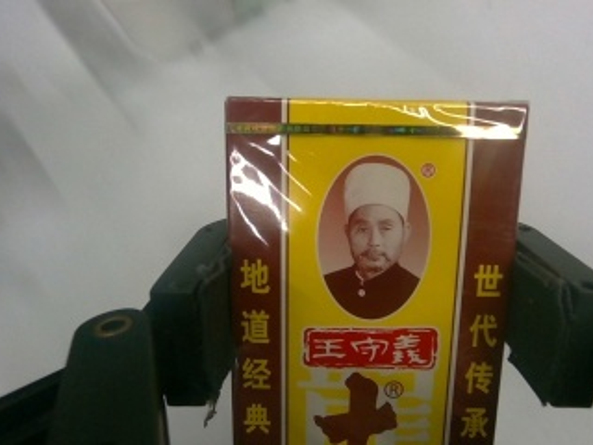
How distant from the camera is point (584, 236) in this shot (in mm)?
190

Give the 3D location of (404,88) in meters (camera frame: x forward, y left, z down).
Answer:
(0.237, -0.065, -0.081)

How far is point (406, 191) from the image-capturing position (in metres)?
0.077

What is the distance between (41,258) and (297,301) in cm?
18.9

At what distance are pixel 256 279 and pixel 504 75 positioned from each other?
0.739 ft

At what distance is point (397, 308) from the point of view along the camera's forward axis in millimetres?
80

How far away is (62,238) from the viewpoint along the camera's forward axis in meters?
0.221

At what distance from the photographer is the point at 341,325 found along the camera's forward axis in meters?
0.082

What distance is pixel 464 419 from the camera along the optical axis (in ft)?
0.270

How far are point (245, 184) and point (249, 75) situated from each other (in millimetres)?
192

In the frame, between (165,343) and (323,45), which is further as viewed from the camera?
(323,45)

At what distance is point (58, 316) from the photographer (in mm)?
205

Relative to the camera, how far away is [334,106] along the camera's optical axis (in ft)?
0.247

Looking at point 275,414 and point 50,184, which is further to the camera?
point 50,184

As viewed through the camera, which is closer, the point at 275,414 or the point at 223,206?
the point at 275,414

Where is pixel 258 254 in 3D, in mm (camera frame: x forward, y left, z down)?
(82, 7, 6)

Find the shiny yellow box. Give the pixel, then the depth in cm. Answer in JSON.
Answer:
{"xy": [371, 279], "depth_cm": 8.0}

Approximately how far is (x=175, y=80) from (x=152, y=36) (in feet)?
0.119
